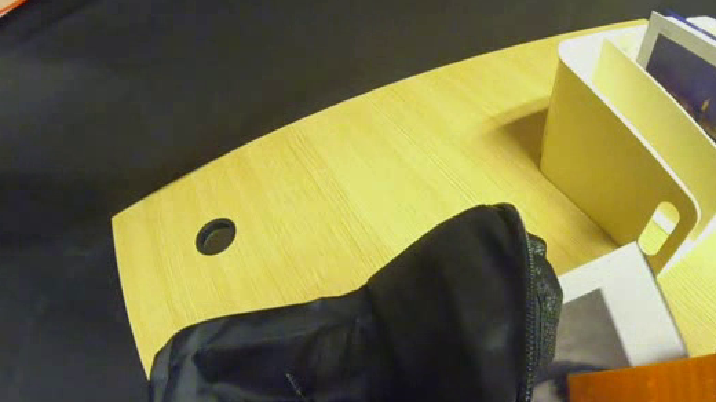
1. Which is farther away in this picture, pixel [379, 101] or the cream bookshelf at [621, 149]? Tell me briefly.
Pixel [379, 101], I'd say.
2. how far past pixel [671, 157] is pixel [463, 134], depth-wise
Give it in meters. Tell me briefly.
Close to 0.218 m.
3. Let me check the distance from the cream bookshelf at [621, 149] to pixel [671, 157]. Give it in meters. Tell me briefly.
About 0.089 m apart.
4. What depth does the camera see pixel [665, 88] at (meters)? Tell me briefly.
0.398 m, roughly.
